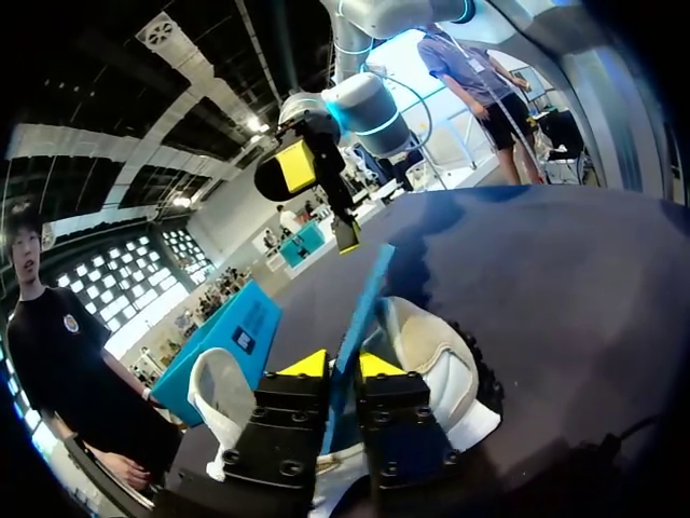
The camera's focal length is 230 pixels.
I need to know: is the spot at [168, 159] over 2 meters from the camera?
Yes

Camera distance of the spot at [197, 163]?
It's roughly 5.75 meters from the lens.

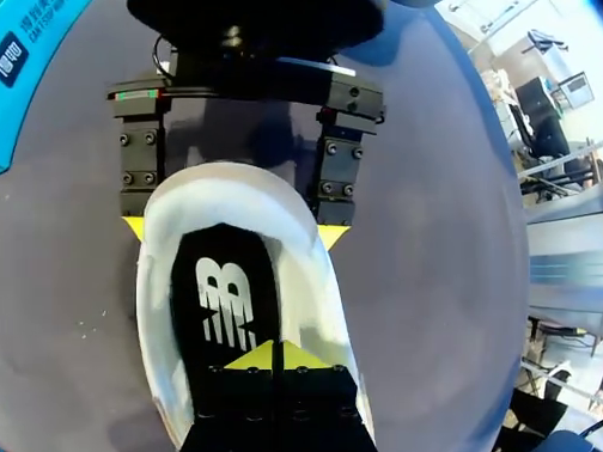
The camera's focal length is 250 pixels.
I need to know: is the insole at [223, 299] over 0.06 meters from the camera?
Yes

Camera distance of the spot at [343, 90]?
It's roughly 0.10 meters from the lens.

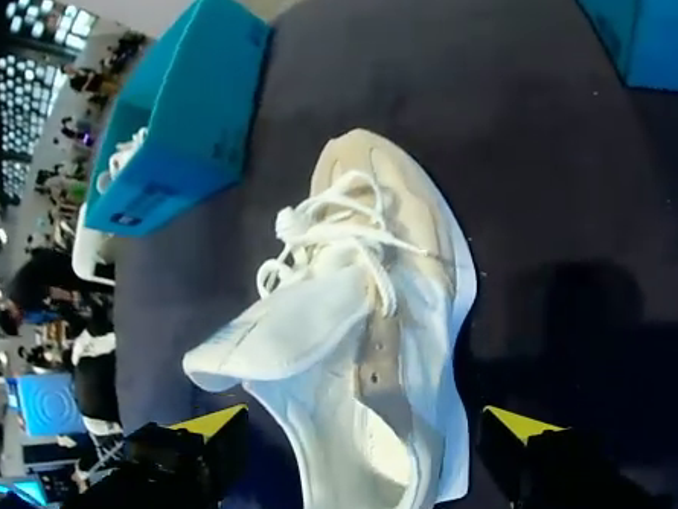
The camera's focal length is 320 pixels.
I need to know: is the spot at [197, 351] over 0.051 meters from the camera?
Yes

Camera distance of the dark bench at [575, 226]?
It's roughly 0.17 meters from the lens.

